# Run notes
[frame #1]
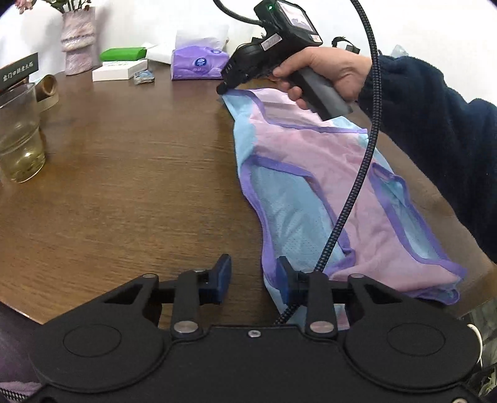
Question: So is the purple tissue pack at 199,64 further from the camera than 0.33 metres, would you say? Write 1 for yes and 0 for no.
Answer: 1

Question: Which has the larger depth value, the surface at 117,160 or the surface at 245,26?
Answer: The surface at 245,26

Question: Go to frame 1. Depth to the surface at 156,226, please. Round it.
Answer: 0.18 metres

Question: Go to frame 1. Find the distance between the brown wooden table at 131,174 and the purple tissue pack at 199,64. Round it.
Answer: 0.36 metres

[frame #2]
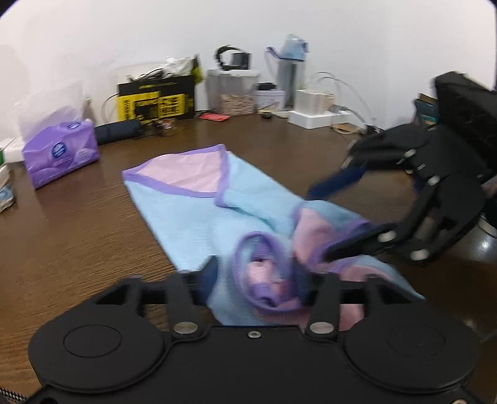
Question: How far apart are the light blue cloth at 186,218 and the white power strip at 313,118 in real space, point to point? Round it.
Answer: 0.41 metres

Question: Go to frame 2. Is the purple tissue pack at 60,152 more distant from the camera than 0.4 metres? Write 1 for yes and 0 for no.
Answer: 0

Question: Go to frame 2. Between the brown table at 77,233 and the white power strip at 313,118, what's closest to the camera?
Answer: The brown table

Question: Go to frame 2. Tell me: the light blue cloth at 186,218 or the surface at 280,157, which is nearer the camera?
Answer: The light blue cloth at 186,218

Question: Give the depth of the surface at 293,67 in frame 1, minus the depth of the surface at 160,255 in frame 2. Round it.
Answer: 0.05 metres

